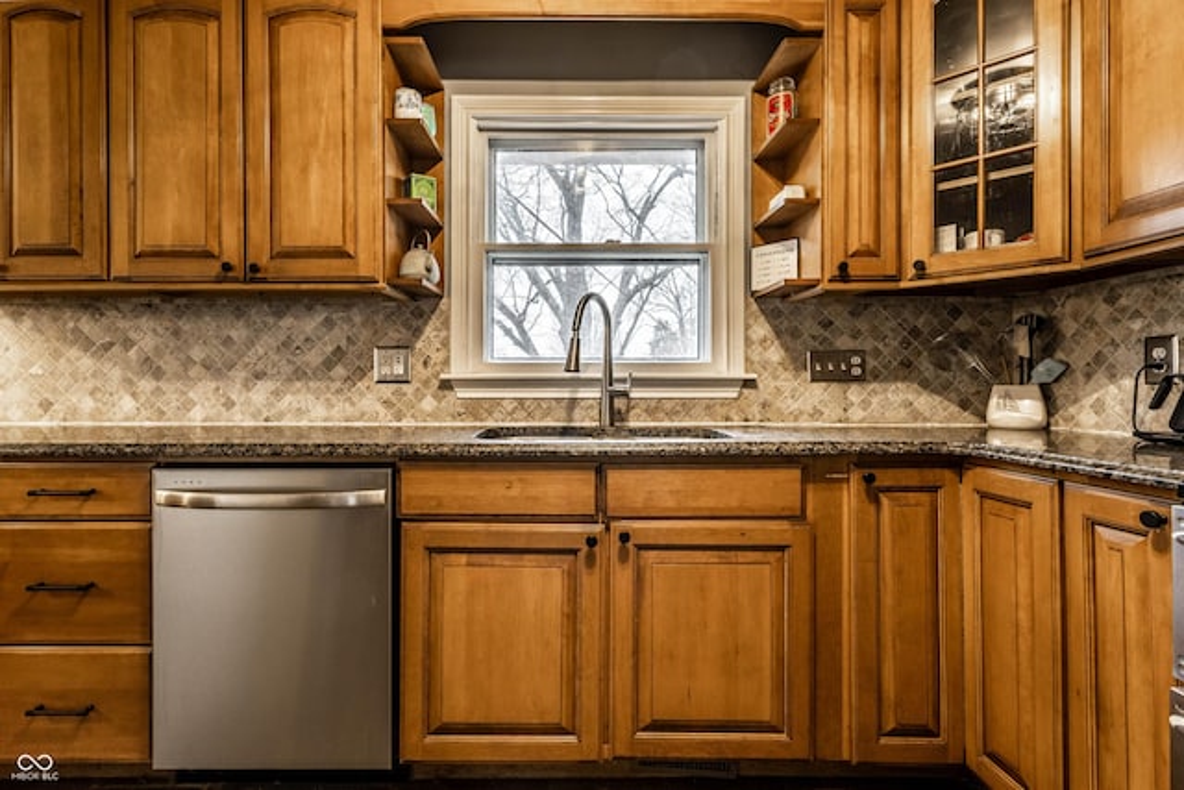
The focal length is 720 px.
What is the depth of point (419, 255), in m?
2.23
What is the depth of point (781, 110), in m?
2.27
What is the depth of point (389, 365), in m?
2.48
